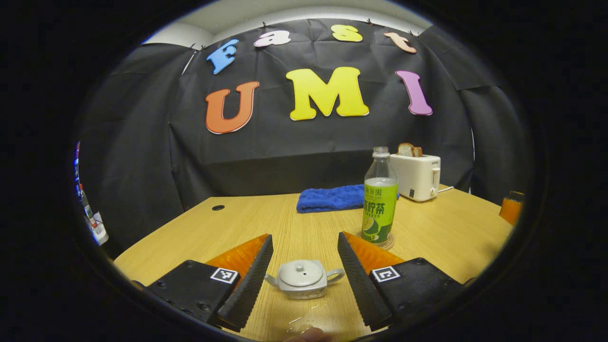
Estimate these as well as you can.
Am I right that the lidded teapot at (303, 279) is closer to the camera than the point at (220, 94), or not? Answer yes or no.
yes
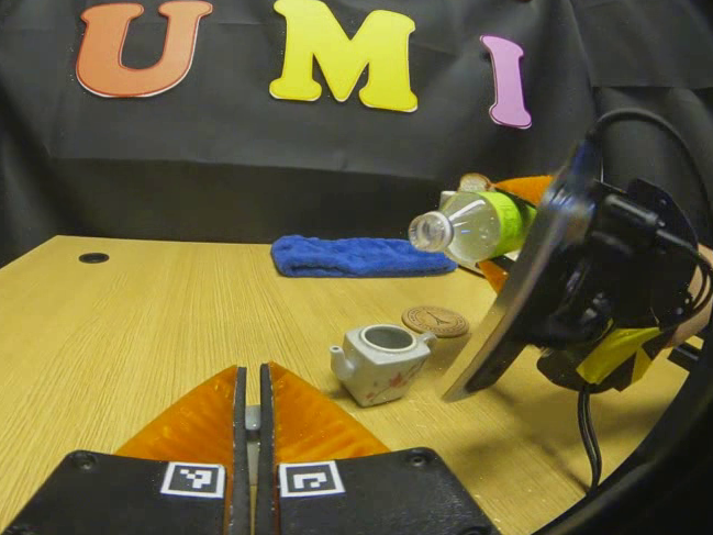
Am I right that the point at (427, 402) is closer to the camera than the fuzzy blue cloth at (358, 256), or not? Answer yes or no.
yes
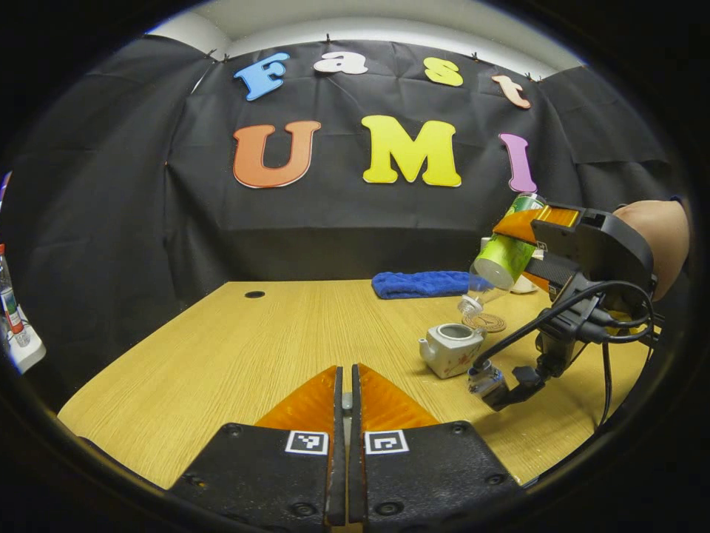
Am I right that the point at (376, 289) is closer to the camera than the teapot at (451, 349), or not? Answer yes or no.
no
